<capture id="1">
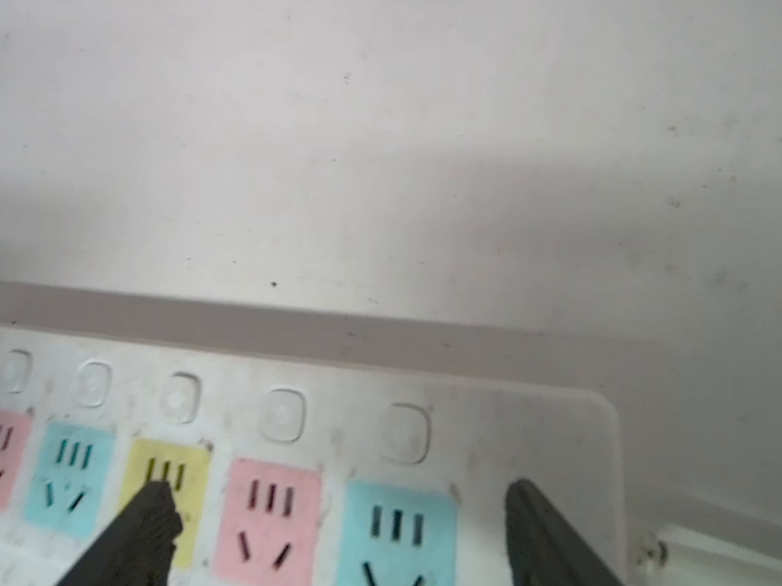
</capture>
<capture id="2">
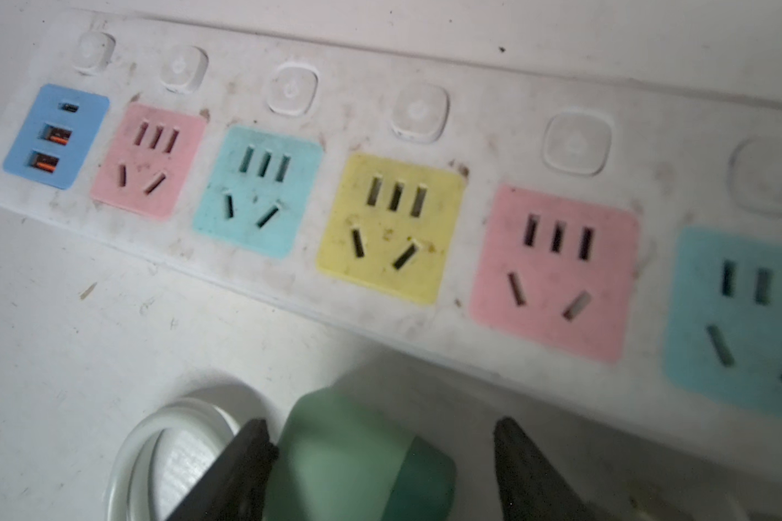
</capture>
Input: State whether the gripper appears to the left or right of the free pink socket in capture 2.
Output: Left
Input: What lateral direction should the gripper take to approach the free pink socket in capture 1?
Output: Left
